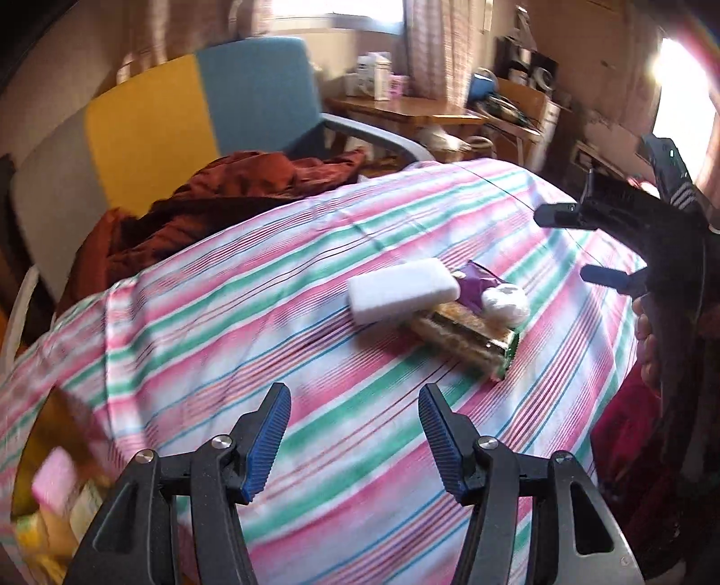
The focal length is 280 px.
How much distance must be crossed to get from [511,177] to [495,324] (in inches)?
18.41

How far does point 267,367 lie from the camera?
225 millimetres

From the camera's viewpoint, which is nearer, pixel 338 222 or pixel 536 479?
pixel 536 479

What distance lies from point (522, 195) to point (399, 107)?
0.692 m

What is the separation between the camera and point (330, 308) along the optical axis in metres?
0.266

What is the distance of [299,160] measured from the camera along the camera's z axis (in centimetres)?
56.8

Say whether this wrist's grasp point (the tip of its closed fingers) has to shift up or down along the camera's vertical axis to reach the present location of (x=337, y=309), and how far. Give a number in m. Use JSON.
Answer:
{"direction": "up", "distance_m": 0.039}

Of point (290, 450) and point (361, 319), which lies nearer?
point (290, 450)

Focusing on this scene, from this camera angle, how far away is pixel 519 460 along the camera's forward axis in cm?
6.9

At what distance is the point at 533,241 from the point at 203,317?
17.70 inches

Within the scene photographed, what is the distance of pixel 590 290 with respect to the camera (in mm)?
277

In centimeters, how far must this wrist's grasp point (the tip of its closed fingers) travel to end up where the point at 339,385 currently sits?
9.0

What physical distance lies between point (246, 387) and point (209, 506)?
17.1 cm

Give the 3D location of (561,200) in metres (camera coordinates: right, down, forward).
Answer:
(0.465, -0.256, 0.452)

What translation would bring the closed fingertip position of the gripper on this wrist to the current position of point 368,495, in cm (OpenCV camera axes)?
(1.0, 9.0, 3.1)

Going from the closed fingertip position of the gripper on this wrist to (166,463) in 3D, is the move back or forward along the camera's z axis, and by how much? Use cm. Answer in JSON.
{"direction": "back", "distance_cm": 6.5}

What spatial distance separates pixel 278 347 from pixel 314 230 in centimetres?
17.5

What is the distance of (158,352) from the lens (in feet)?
0.741

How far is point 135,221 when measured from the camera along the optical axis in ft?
1.222

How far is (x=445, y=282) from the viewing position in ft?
0.767

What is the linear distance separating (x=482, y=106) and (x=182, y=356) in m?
1.937

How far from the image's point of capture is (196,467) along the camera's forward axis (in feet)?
0.206

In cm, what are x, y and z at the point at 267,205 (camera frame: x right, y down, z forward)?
(-14.1, -17.9, 41.5)

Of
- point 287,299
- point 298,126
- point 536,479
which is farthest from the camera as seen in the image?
point 298,126

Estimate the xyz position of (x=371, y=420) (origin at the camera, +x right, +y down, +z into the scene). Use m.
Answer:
(0.014, 0.080, 0.198)

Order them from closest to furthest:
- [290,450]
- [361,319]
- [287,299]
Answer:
[290,450] → [361,319] → [287,299]

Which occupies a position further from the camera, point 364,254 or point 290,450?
point 364,254
